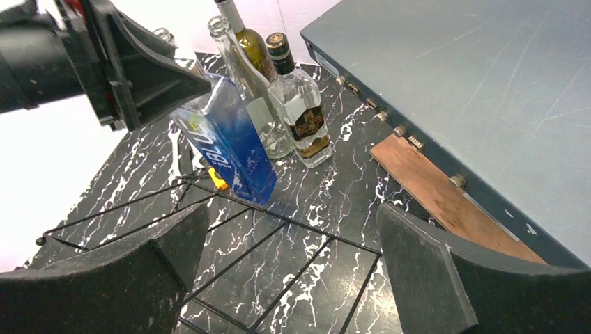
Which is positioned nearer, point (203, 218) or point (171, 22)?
point (203, 218)

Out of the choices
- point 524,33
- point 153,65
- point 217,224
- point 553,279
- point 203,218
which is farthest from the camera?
point 217,224

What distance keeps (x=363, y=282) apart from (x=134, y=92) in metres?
0.417

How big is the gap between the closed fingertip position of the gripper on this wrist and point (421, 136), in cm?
16.2

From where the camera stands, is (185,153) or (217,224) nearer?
(217,224)

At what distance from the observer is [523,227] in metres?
0.213

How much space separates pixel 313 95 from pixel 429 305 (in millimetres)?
403

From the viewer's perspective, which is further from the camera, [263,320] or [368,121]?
[368,121]

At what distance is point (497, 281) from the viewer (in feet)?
0.200

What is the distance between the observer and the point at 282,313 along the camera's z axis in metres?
0.488

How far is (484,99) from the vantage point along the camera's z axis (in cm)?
24.5

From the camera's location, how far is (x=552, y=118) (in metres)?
0.222

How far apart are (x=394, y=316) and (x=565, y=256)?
1.009ft

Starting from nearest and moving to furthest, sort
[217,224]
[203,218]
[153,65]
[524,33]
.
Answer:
[203,218], [153,65], [524,33], [217,224]

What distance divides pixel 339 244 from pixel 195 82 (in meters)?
0.364

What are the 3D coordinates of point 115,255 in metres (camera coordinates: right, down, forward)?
(-0.049, 0.023, 0.081)

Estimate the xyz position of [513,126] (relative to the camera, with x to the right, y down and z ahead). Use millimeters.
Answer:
(166, -33, 228)

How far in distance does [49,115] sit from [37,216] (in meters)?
0.248

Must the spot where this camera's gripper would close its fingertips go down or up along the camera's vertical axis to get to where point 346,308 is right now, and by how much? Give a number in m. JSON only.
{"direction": "down", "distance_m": 0.198}

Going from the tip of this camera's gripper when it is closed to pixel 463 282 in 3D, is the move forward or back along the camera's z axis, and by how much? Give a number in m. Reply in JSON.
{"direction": "back", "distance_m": 0.075}

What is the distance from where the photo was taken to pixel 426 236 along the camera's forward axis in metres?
0.096

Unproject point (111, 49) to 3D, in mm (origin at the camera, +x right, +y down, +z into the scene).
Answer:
(-123, -81, 200)

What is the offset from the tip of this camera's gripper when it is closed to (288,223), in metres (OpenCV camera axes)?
(-0.012, 0.080, 0.415)

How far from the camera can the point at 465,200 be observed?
497 millimetres

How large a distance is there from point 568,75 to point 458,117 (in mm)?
85

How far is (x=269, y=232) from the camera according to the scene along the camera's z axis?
1.850ft

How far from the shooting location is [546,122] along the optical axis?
223 millimetres
